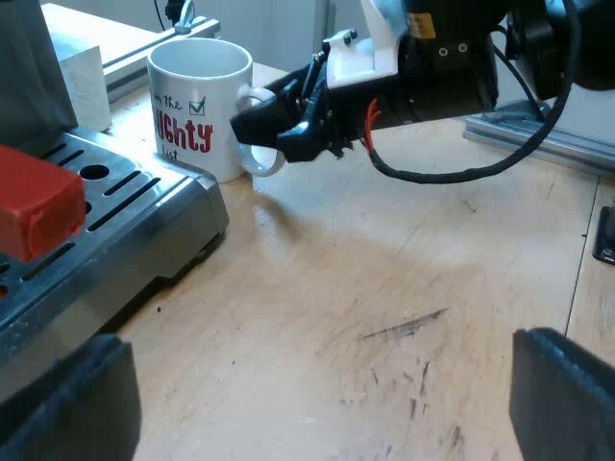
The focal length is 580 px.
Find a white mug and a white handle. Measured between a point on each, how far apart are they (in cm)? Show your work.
White mug: pixel (214, 85), depth ≈ 43.5 cm
White handle: pixel (248, 93), depth ≈ 45.2 cm
Offset across the image ≈ 2.3 cm
Depth offset = 45.2 - 43.5 = 1.7 cm
Straight-line distance = √(offset across the image² + depth offset²) = √(2.3² + 1.7²) = 2.9 cm
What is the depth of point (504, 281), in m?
0.425
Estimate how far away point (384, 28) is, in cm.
35.7
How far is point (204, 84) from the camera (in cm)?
43.1
